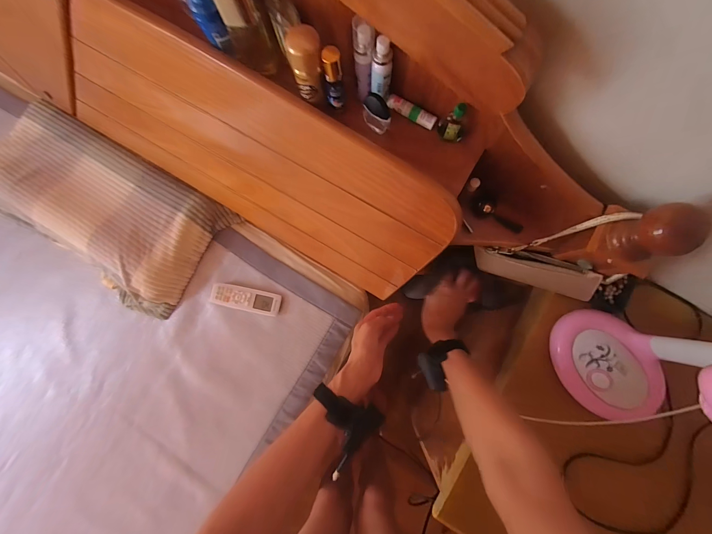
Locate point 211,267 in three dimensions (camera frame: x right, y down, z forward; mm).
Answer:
(-349, 1, 725)

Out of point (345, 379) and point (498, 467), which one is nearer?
point (498, 467)

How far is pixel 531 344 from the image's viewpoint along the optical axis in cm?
52.6

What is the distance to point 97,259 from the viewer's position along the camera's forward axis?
699 millimetres

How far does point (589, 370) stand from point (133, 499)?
94.5 centimetres

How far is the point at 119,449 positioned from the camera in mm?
680

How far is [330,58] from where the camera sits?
30.7cm

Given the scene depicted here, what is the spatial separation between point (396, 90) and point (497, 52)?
0.147 metres

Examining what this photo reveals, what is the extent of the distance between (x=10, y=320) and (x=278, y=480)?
86.3 centimetres

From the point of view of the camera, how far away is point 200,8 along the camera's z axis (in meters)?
0.334

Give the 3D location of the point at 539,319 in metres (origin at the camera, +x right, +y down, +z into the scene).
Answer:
(0.327, 0.093, 0.536)

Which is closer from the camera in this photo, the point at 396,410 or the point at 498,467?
the point at 498,467

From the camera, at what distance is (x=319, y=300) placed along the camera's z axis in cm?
71.5

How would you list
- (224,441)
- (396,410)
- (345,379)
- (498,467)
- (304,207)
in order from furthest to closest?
(396,410), (224,441), (304,207), (345,379), (498,467)

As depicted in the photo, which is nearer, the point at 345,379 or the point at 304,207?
the point at 345,379

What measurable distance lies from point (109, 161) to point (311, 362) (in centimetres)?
69.7

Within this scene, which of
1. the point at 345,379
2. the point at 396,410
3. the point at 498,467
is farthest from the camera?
the point at 396,410

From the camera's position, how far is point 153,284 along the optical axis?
0.677m

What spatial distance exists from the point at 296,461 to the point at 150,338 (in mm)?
554

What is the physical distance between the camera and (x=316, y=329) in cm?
71.5

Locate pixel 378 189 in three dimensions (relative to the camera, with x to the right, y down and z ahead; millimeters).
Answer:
(29, -101, 392)

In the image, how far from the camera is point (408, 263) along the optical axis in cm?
49.0

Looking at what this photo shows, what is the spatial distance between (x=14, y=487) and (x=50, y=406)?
0.590ft
